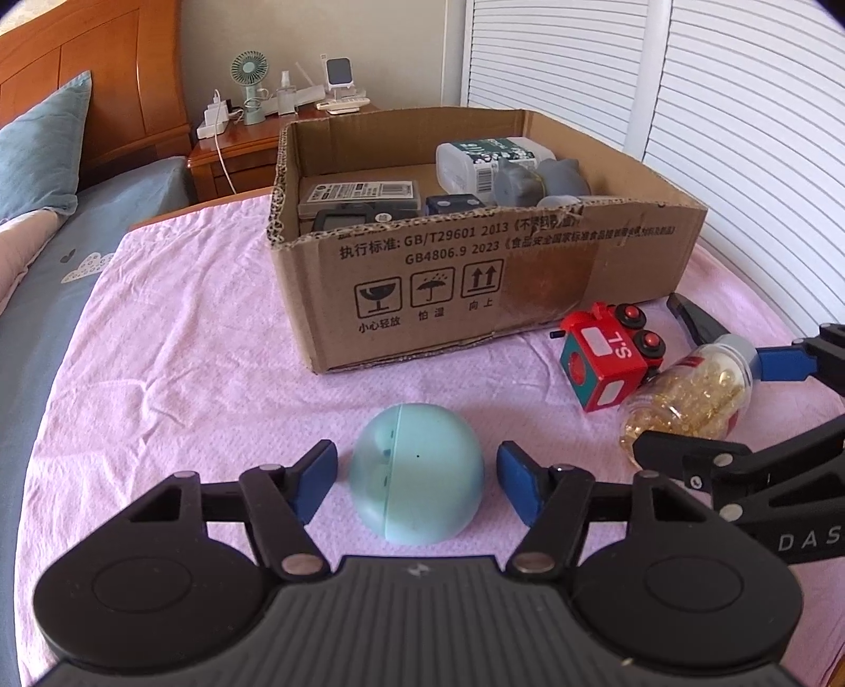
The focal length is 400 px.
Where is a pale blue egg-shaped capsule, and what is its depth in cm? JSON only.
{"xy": [418, 481], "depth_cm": 12.5}
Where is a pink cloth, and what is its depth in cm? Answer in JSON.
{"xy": [185, 339], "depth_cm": 20.8}
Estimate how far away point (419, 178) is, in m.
0.336
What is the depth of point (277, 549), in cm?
6.2
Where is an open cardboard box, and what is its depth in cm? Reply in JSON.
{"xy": [476, 296], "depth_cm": 18.2}
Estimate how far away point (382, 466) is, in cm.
12.9
